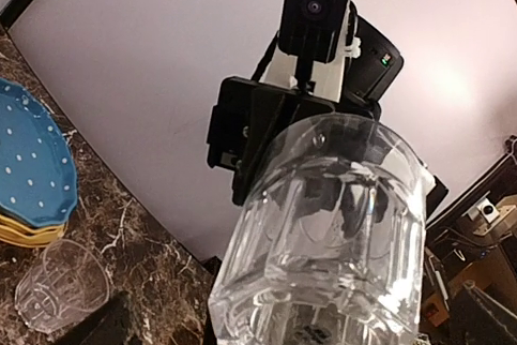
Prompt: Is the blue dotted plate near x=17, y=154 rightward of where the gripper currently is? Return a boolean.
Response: false

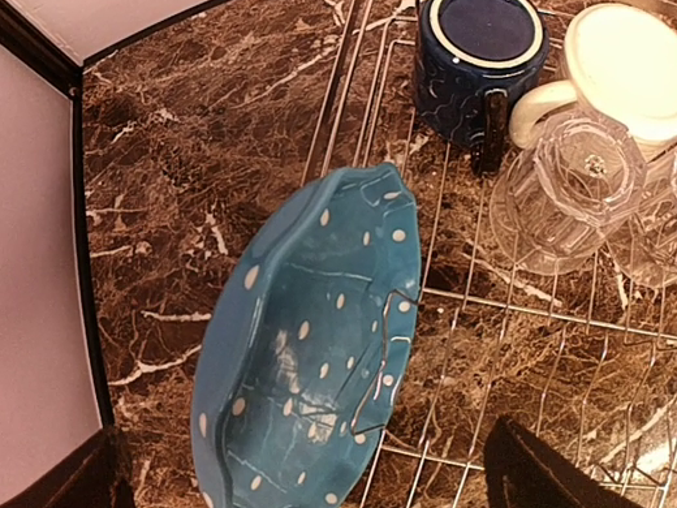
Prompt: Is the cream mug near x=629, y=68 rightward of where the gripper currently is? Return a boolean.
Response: true

